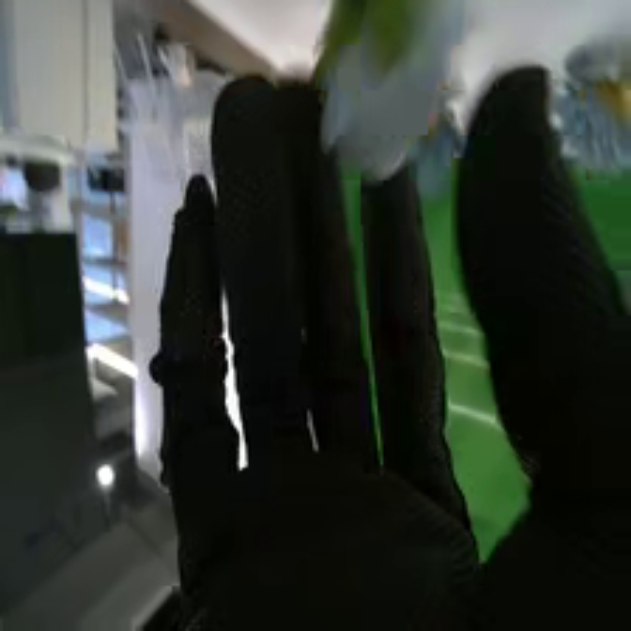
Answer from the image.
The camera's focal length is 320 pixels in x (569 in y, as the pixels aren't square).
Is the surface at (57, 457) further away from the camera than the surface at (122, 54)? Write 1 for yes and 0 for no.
0
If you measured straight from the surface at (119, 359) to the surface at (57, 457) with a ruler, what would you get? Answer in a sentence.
They're about 4.01 meters apart.
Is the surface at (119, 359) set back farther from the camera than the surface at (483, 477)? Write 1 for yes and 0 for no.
1
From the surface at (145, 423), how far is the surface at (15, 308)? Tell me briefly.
Close to 2.91 meters.
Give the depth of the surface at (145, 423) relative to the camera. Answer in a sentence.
It's about 3.21 meters away.
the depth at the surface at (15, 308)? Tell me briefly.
Close to 0.62 meters.
